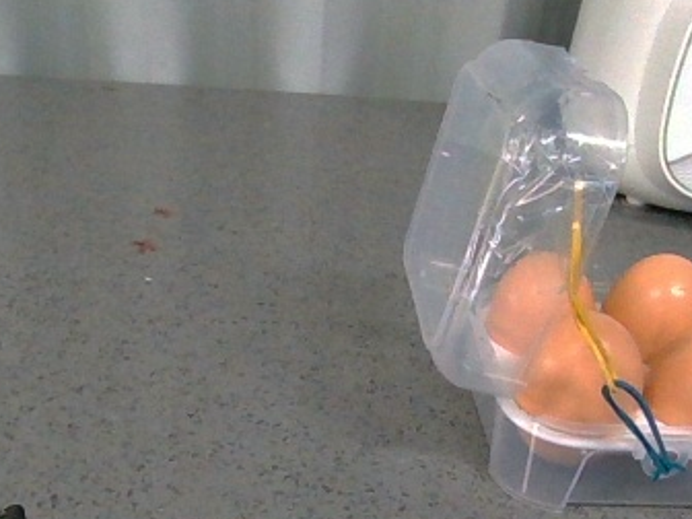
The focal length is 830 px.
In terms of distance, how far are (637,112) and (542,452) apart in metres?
0.302

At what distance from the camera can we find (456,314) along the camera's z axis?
0.258m

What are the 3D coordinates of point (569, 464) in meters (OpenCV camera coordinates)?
(0.072, 0.066, 0.264)

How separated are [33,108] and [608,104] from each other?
548mm

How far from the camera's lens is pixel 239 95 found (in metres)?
0.739

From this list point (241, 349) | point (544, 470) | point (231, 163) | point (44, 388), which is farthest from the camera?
point (231, 163)

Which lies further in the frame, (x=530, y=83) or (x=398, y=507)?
(x=398, y=507)

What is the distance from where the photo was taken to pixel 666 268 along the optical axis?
313mm

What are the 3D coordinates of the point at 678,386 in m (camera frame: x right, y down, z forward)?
(0.108, 0.042, 0.270)

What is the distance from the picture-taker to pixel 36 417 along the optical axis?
0.975 feet

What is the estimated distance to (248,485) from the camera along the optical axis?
273 mm

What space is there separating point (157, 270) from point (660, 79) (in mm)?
299

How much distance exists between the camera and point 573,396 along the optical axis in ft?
0.863

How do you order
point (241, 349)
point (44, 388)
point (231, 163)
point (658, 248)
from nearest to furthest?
point (44, 388)
point (241, 349)
point (658, 248)
point (231, 163)

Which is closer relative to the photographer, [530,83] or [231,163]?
[530,83]

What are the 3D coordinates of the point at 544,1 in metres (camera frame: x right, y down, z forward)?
(0.164, -0.212, 0.725)

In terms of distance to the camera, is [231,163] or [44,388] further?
[231,163]

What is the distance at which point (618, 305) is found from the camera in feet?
1.024

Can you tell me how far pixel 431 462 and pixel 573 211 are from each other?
0.366ft

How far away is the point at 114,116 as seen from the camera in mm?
658

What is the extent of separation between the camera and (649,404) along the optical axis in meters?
0.277

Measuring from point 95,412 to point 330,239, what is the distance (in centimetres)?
19.7

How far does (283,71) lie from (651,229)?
36.0cm
